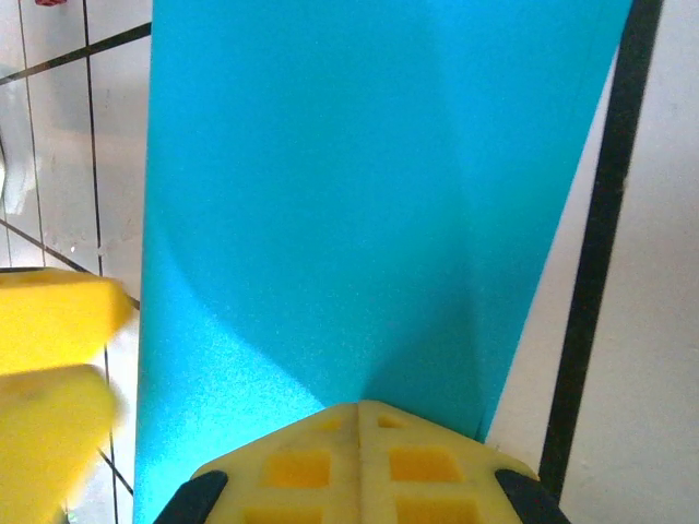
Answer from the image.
how far apart the spot at pixel (270, 418) and the spot at pixel (59, 277)
Report lengths in inches. A rough figure will do. Somewhere around 4 in.
Give me the range from the camera to the spot at pixel (292, 277). Report lengths in inches. A rough figure will do. 4 in, roughly.
What's the as-the-crow-flies distance from the spot at pixel (292, 277) to the spot at pixel (306, 171) in inches? A rough figure will do. It comes to 1 in.
How far from the camera would you say the spot at pixel (59, 277) is in inches? A rough figure will do. That's 6 in.
Estimate the true distance between the spot at pixel (434, 102) and the spot at pixel (22, 445). Report lengths in inches. A rough figure will do. Straight line: 4 in.
The spot at pixel (306, 171) is how far from the camera in inches? A rough figure will do. Close to 4 in.
Of the spot at pixel (270, 418) and the spot at pixel (552, 229), which is a longer way from the camera? The spot at pixel (270, 418).
What's the camera depth reading for the spot at pixel (22, 445) in inches? A rough figure will do. Approximately 3 in.
